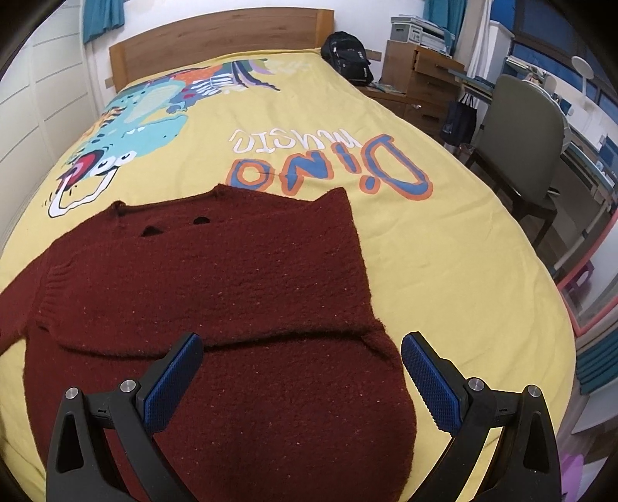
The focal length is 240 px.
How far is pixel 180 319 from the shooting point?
0.204 meters

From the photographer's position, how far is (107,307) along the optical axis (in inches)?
7.78

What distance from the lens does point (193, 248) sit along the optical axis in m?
0.249

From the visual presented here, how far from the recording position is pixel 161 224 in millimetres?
272

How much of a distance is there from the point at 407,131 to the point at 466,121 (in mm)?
1215

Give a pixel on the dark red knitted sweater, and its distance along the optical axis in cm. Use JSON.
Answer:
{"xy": [216, 294], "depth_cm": 22.1}

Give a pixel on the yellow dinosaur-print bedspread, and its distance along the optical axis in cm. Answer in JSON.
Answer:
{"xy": [444, 247], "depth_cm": 28.7}

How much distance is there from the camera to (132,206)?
292 millimetres

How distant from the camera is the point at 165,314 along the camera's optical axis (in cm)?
20.6

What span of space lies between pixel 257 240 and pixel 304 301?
0.291 feet

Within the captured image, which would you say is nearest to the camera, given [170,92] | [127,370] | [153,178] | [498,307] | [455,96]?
[127,370]

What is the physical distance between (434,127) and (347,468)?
80.04 inches

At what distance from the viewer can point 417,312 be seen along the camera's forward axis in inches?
9.17

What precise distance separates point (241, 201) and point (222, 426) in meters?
0.262

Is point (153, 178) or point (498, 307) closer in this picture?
point (498, 307)

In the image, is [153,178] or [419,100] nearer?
[153,178]

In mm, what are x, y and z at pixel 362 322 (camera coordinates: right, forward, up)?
(53, 207, -52)

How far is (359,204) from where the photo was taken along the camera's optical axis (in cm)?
32.1

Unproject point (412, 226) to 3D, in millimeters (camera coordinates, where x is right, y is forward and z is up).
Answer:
(150, 305, 53)
